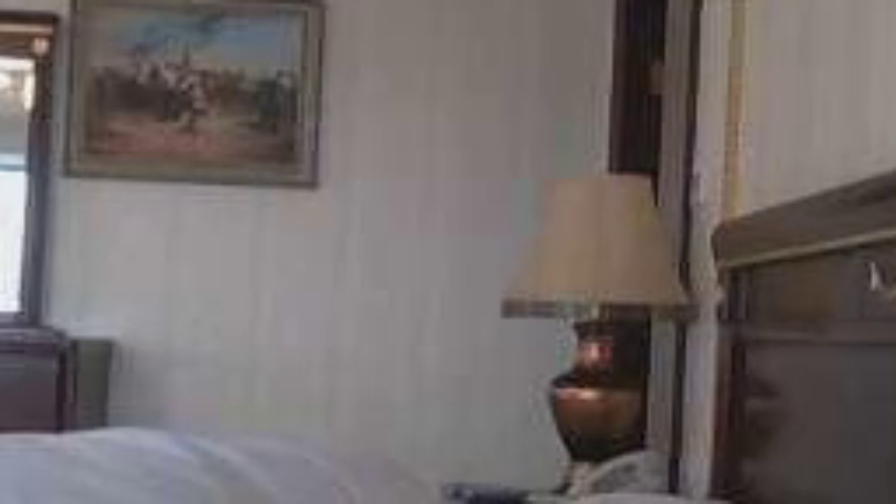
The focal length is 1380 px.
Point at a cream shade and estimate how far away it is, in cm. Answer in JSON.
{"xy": [596, 264], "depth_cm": 293.0}
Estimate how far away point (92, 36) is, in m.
4.251
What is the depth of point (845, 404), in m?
1.933
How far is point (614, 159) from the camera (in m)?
4.231
